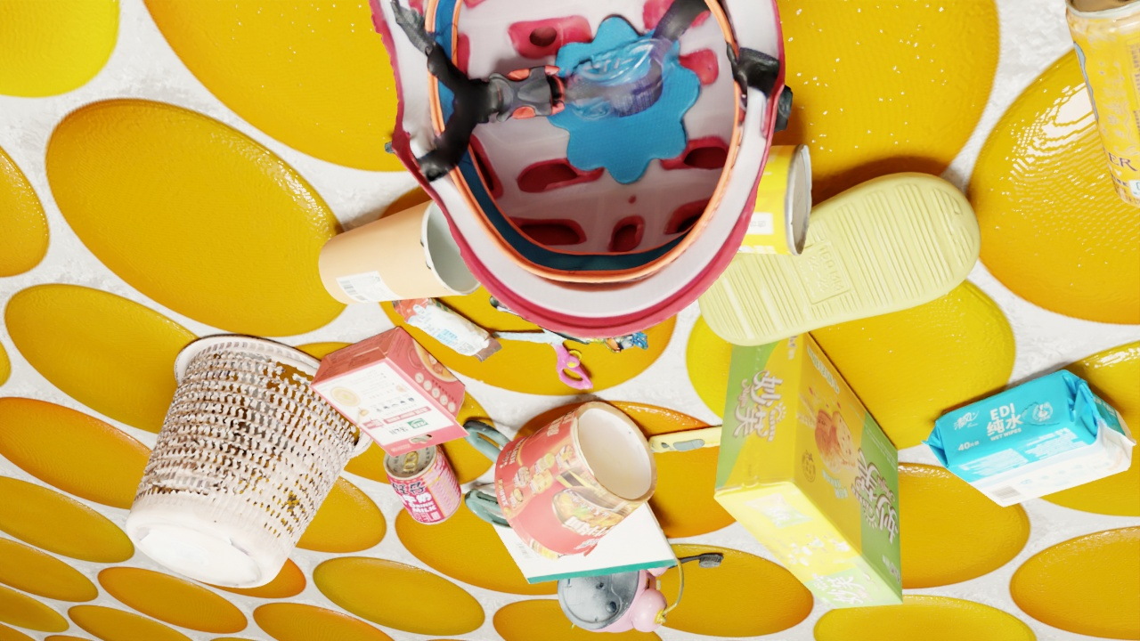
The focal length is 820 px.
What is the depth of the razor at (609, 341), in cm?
69.6
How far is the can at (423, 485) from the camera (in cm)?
91.8
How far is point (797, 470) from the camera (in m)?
0.66
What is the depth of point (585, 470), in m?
0.75
